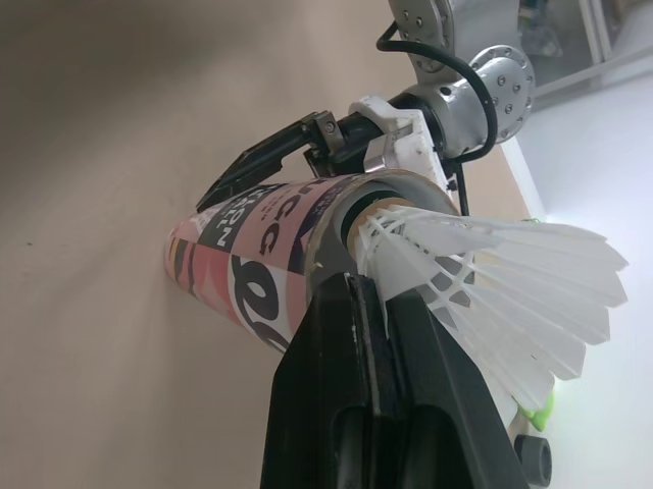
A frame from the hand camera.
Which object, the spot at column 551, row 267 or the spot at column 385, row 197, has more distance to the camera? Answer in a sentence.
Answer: Looking at the spot at column 551, row 267 and the spot at column 385, row 197, the one further back is the spot at column 385, row 197.
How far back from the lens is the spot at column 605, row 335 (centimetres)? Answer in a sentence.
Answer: The spot at column 605, row 335 sits 9.7 cm from the camera.
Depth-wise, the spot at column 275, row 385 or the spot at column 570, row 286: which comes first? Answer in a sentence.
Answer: Between the spot at column 275, row 385 and the spot at column 570, row 286, the one more in the foreground is the spot at column 275, row 385.
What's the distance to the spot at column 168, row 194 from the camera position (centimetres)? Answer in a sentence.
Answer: In this image, the depth of the spot at column 168, row 194 is roughly 24.6 cm.
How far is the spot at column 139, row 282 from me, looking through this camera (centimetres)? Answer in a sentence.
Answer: The spot at column 139, row 282 has a depth from the camera of 22.7 cm.
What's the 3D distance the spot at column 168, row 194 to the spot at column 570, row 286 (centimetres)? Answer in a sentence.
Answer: The spot at column 570, row 286 lies at a distance from the spot at column 168, row 194 of about 22.2 cm.
